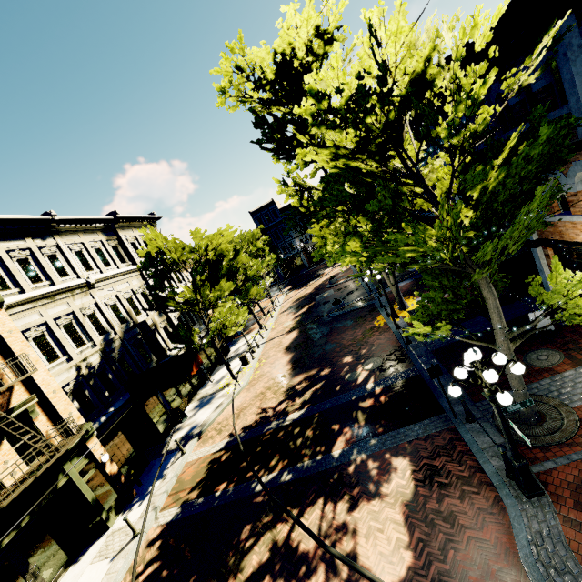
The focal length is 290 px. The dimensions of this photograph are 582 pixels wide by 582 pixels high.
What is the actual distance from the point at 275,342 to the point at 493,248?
66.6ft

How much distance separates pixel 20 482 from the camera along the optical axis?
31.8ft

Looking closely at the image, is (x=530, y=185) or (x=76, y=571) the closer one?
(x=530, y=185)

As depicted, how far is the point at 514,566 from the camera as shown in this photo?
557 cm

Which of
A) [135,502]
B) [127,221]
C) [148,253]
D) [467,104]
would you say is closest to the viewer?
[467,104]

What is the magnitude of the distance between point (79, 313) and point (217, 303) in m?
7.95

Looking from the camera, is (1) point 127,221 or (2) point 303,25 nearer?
(2) point 303,25

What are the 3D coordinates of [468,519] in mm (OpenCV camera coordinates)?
(4033, 5188, 6602)

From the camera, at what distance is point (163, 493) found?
1263cm

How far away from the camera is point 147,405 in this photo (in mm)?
17234

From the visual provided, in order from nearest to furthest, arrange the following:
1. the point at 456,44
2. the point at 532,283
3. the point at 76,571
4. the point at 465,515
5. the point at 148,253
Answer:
the point at 456,44, the point at 465,515, the point at 532,283, the point at 76,571, the point at 148,253

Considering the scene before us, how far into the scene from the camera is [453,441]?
336 inches

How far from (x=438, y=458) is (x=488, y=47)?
11.7m

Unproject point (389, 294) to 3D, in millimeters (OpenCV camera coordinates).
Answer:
(7396, 239, 21812)

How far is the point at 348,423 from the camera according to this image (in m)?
11.3

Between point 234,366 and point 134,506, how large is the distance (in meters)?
11.6

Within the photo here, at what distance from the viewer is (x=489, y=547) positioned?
599 cm

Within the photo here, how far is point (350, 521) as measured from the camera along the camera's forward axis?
7.82 meters

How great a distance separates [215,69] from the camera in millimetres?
14812

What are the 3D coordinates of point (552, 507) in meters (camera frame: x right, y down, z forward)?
(5.38, 4.47, 5.99)

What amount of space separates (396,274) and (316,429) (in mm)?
17389

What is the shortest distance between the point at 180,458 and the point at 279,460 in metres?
6.33
